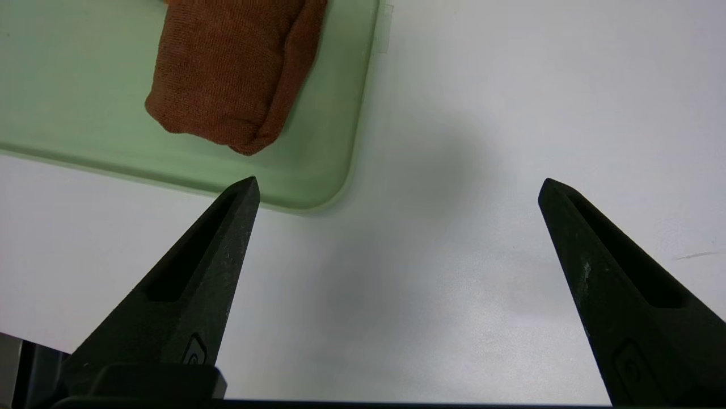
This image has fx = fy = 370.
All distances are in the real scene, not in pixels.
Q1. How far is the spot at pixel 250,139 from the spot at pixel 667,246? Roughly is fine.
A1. 24 centimeters

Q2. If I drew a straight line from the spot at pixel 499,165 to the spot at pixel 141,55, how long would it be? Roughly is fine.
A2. 26 centimeters

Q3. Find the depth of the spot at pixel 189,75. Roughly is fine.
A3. 19 centimeters

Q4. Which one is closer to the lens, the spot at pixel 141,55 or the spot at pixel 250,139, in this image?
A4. the spot at pixel 250,139

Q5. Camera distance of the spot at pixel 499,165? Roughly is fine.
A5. 22 centimeters

